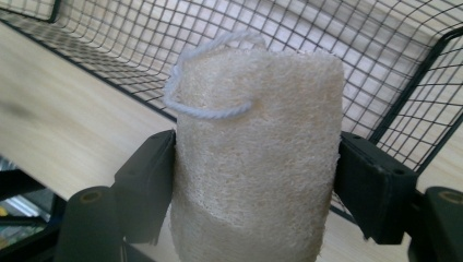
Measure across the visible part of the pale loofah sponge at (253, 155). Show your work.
Physical size ≈ 5.4 cm
Edge pixels: (177, 153), (335, 159)
Size in pixels = √((335 − 177)² + (159 − 153)²) = 158 px
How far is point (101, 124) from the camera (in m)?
0.282
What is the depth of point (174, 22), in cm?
23.9
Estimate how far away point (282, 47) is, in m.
0.217
